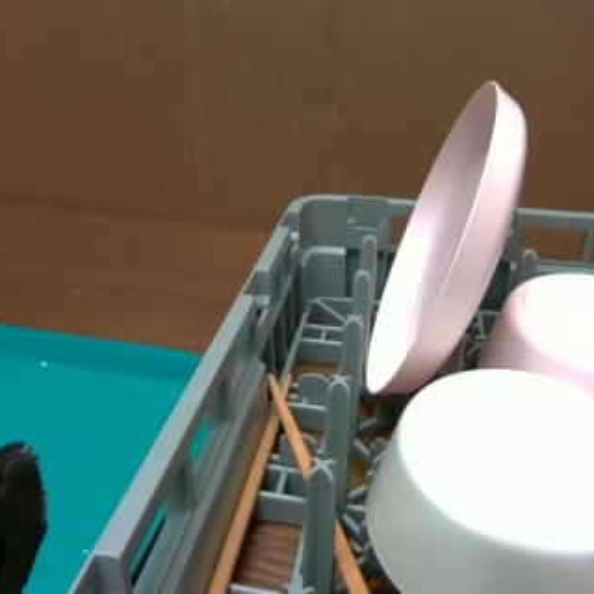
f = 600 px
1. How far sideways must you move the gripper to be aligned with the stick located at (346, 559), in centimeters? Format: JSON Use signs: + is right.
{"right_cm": 0.7}
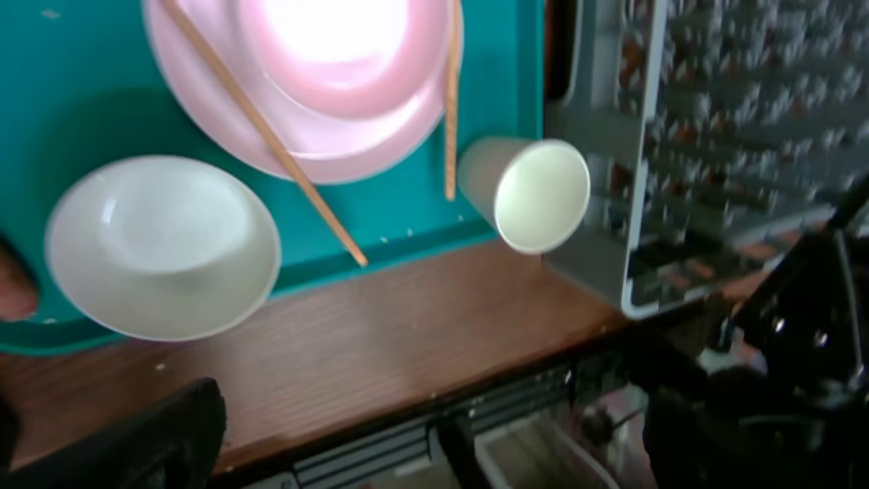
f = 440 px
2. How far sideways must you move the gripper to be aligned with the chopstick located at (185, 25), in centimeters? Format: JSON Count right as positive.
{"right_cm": -13.6}
